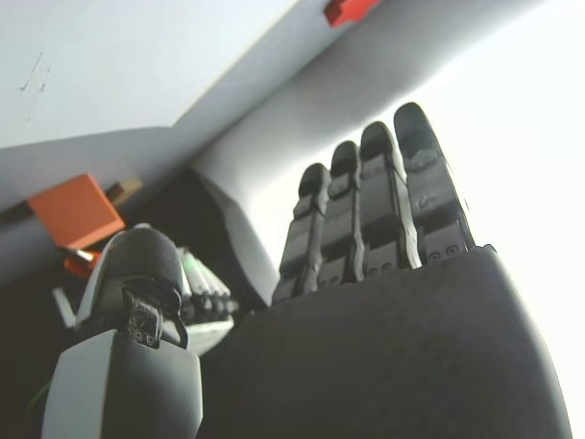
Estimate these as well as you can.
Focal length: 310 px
The spot at (339, 49) is at a depth of 37.7 cm.
From the viewpoint of this photo, the spot at (117, 85) is 21.3 cm away.
The spot at (563, 91) appears at a camera distance of 30.1 cm.
